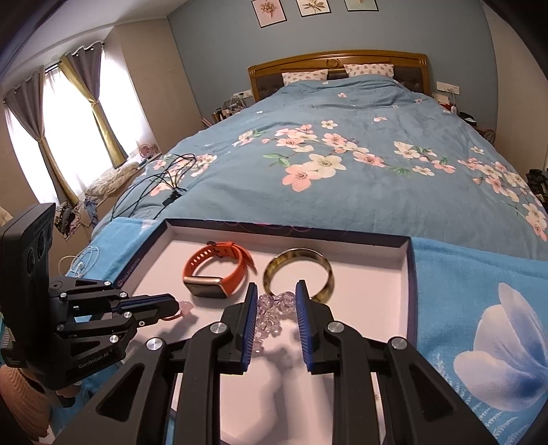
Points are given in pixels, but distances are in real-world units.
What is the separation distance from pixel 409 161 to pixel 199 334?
605 mm

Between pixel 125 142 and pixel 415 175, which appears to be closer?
pixel 415 175

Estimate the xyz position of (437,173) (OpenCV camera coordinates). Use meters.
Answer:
(0.397, -0.156, 0.385)

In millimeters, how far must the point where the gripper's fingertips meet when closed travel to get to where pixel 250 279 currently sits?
73

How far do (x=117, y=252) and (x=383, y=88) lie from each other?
1746 mm

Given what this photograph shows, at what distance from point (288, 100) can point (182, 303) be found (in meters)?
1.54

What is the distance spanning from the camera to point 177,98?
2.01 metres

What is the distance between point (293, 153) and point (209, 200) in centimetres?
22.8

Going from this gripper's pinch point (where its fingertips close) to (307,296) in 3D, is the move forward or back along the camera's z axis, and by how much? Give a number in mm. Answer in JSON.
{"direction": "back", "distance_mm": 24}

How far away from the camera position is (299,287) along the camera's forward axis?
0.376ft

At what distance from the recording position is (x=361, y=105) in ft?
3.29

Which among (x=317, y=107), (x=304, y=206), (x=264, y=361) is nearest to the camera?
(x=264, y=361)

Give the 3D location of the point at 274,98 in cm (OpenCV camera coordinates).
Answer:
(-0.2, -109.5, 140.6)

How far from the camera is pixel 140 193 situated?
0.73 metres

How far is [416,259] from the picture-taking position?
6.35 inches

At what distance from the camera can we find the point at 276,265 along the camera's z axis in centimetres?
19.8

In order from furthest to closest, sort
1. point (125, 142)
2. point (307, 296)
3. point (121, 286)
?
point (125, 142), point (121, 286), point (307, 296)

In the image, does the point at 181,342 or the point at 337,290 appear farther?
the point at 337,290

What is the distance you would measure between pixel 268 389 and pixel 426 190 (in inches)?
16.98

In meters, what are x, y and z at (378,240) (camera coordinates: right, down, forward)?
(0.089, 0.003, 0.166)

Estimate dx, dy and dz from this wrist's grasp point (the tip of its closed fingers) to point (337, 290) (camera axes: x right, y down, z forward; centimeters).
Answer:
(5.2, 0.8, 3.9)

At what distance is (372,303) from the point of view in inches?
5.97

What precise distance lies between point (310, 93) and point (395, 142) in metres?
1.11

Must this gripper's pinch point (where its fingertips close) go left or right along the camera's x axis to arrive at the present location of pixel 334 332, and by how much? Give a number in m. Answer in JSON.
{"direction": "right", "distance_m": 0.023}

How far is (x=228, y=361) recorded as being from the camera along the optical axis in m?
0.06

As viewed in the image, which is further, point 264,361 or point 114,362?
point 264,361

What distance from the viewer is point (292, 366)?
0.432ft
